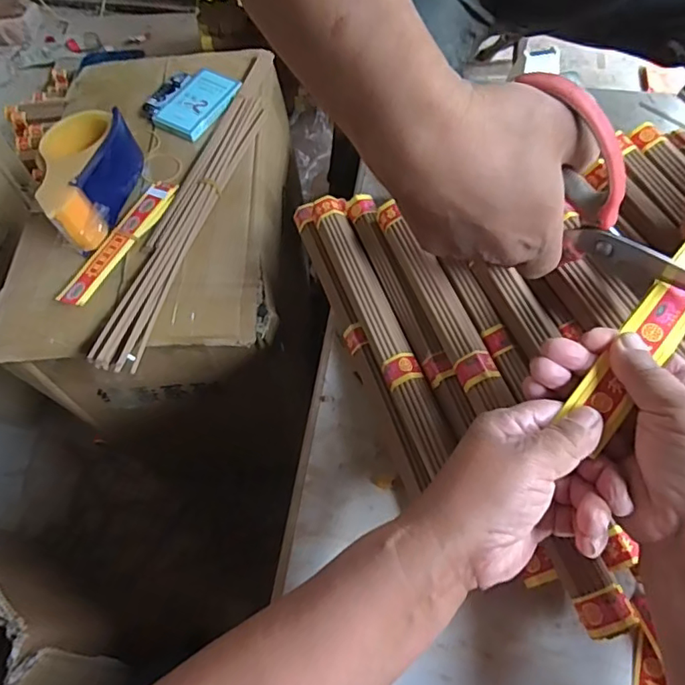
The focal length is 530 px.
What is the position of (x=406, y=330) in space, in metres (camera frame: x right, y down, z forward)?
(0.048, -0.009, 0.396)

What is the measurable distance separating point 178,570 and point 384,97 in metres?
0.731

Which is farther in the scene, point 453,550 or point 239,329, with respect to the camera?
point 239,329

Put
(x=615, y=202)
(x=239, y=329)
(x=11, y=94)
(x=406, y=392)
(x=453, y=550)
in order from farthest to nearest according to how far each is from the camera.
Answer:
(x=11, y=94), (x=239, y=329), (x=406, y=392), (x=615, y=202), (x=453, y=550)

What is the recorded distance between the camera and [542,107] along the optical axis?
0.262 metres

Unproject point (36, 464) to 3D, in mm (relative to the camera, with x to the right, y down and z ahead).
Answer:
(-485, 193, 841)

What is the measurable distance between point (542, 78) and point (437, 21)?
36.2 cm

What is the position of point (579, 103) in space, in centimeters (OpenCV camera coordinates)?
(11.7, -11.8, 26.2)

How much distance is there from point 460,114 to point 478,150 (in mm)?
19

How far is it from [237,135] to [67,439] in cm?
56.9

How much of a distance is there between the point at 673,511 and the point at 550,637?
0.143 metres

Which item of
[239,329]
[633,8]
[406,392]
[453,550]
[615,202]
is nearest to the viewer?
[453,550]

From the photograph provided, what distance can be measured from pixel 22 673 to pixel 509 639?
32.3 centimetres

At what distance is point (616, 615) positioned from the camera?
281 mm

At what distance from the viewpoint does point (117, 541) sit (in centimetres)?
78.7

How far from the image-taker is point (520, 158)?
0.864 feet

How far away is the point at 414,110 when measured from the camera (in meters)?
0.251

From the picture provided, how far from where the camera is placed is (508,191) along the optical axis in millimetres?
270

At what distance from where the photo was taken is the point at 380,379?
1.293ft

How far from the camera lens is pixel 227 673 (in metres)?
0.258

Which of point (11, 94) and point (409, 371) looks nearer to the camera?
point (409, 371)

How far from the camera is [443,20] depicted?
571 mm
